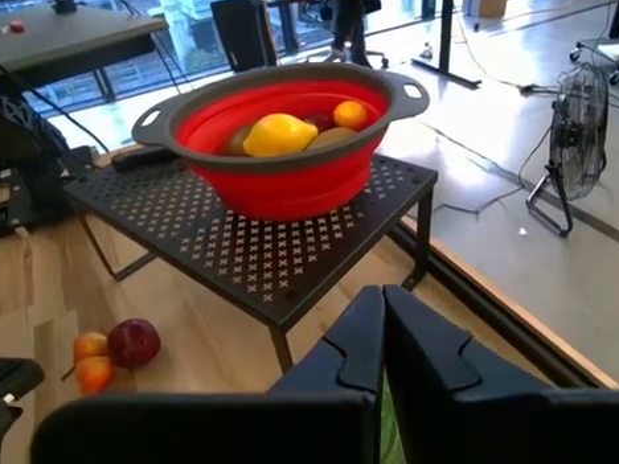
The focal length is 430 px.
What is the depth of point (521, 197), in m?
2.003
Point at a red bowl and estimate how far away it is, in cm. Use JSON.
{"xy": [283, 188], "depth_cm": 30.8}
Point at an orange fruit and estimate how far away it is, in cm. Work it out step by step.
Location: (348, 113)
Opposite edges: (333, 110), (367, 118)
Size in the image = √((367 − 333)² + (118 − 110)²) = 35 px
Physical size ≈ 3.2 cm
Distance = focal length × physical size / size in the image = 430 × 3.2 / 35 = 39.3 cm
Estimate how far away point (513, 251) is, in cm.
171.9
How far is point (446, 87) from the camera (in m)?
3.138
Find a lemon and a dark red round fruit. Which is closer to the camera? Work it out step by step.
Lemon: at (281, 135), depth ≈ 35.4 cm
Dark red round fruit: at (134, 343), depth ≈ 40.1 cm
Depths: 35.4 < 40.1
Closer to the camera: lemon
